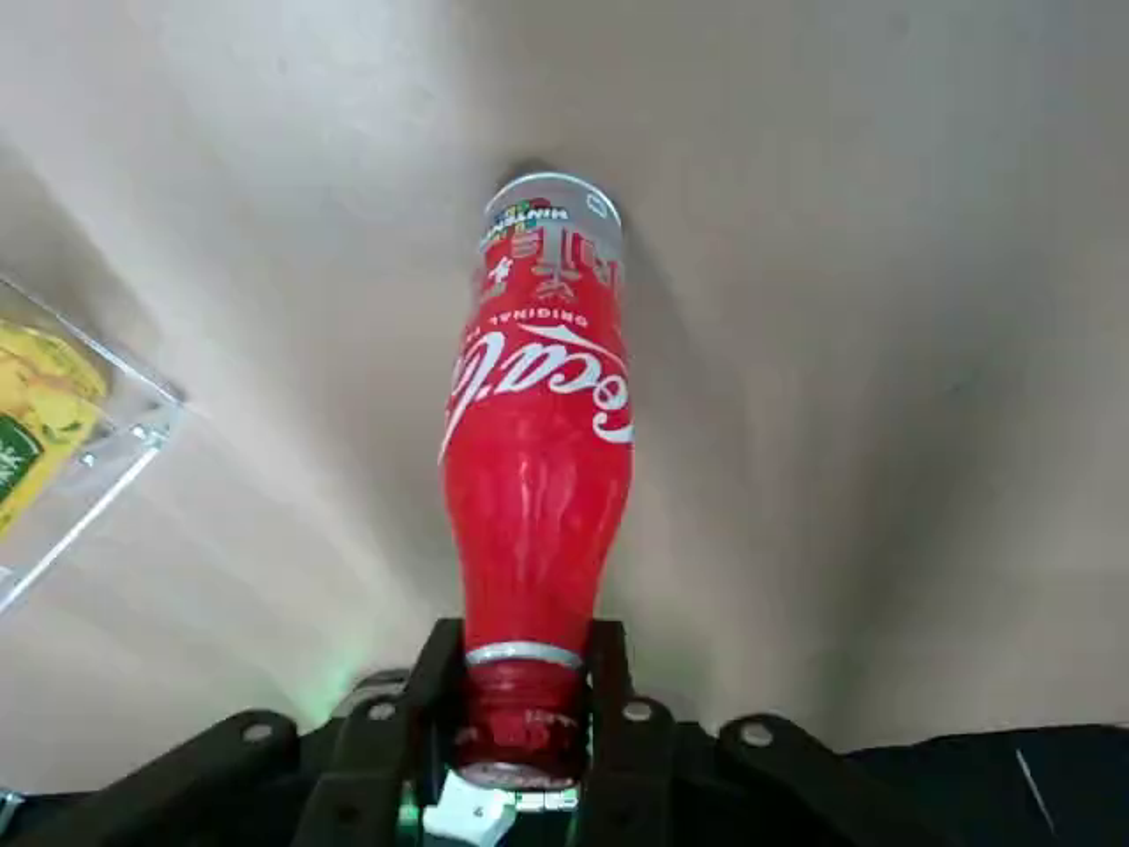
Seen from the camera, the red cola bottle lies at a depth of 15.9 cm.
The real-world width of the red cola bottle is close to 4.6 cm.
